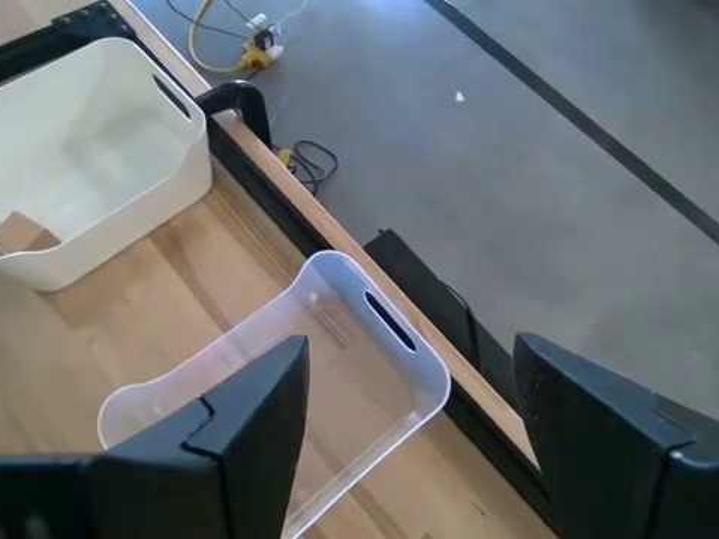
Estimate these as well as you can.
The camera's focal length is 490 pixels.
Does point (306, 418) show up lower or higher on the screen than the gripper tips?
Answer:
Lower.
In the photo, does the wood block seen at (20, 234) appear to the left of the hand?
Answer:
Yes.
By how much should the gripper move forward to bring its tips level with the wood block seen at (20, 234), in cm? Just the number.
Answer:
27.4
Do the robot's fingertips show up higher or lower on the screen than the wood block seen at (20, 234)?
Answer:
Lower.
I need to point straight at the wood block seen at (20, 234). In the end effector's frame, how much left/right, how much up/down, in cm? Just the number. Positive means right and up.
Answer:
[-29.1, -5.1]
